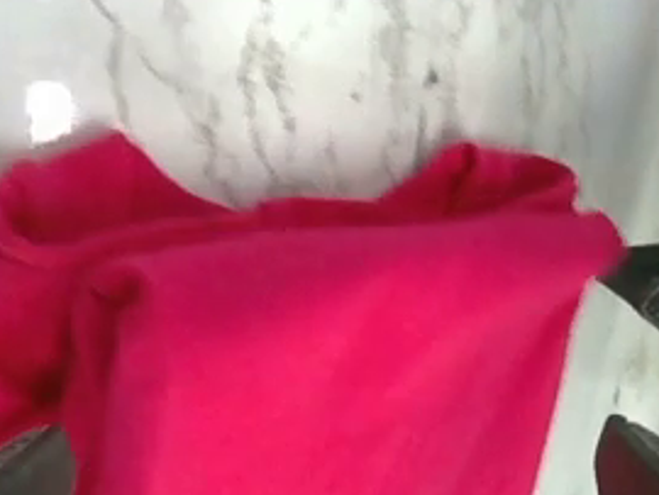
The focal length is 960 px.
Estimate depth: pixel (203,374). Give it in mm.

191

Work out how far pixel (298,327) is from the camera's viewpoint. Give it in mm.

212

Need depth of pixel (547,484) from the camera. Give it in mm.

473

